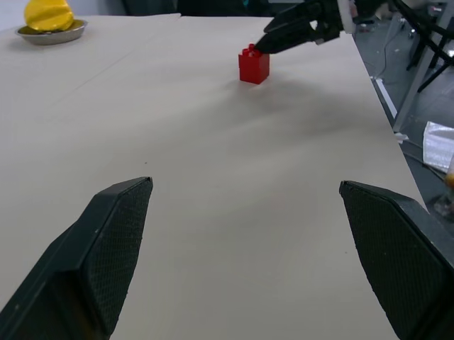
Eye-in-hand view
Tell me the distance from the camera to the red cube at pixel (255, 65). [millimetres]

378

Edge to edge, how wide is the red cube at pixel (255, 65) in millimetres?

44

